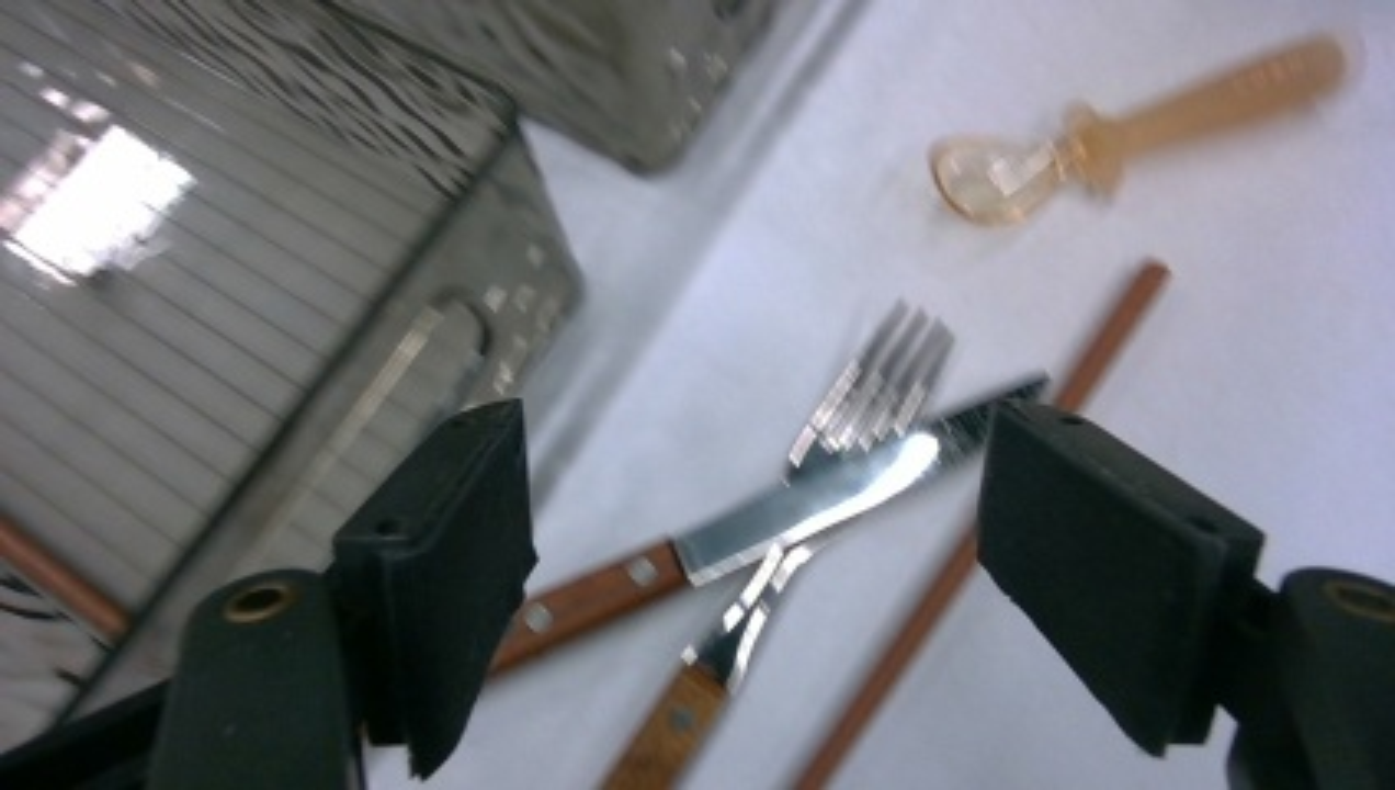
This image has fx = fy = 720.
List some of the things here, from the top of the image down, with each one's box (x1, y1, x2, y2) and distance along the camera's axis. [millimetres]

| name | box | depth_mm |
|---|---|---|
| gray metal dish rack | [0, 0, 579, 711] | 213 |
| fork with wooden handle | [602, 306, 951, 790] | 196 |
| fork with wooden handle | [490, 306, 951, 675] | 198 |
| knife with wooden handle | [490, 375, 1046, 675] | 186 |
| brown wooden stick | [0, 517, 128, 645] | 185 |

